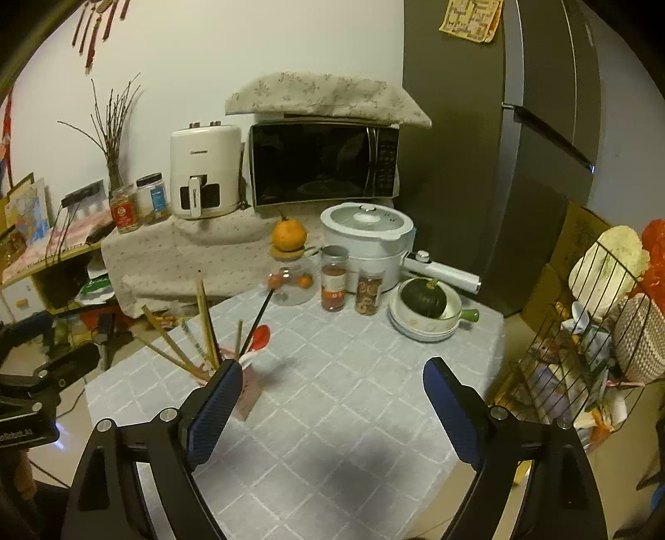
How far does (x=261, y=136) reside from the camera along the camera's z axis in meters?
0.567

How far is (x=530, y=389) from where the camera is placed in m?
0.427

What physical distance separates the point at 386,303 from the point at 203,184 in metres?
0.618

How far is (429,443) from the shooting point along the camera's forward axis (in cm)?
34.6

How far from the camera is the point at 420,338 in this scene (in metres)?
0.519

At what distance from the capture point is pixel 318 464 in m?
0.321

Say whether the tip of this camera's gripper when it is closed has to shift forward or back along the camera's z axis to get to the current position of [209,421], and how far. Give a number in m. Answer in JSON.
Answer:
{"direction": "back", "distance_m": 0.055}

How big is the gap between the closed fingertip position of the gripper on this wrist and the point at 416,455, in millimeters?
327

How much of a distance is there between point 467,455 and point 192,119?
43.47 inches

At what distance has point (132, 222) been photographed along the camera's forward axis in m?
0.611

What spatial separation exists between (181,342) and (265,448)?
0.312 metres

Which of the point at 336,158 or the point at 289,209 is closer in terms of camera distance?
the point at 336,158

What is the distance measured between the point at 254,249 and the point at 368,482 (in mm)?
724

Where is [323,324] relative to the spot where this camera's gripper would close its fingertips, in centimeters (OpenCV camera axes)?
(-2.6, 3.4, 44.1)

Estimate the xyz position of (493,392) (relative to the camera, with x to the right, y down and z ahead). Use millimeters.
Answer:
(494, 312, 641)

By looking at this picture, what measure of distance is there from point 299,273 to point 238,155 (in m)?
0.449

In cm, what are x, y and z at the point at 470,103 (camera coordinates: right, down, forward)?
(42.2, -58.3, 54.5)

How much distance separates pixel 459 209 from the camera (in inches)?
29.26

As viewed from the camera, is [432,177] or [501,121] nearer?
[501,121]

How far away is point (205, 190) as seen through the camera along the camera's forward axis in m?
0.644

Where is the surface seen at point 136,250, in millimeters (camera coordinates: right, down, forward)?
(-645, -138, 644)

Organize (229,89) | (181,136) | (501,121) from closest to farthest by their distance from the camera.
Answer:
(501,121) → (181,136) → (229,89)

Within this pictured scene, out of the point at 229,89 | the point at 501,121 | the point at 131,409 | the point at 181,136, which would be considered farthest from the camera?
the point at 229,89

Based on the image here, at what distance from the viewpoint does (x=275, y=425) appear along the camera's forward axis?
370 millimetres

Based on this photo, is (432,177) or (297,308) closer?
(297,308)

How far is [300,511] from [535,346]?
57.5cm

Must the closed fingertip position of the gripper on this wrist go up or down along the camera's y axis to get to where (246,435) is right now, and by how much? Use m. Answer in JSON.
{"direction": "down", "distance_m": 0.194}
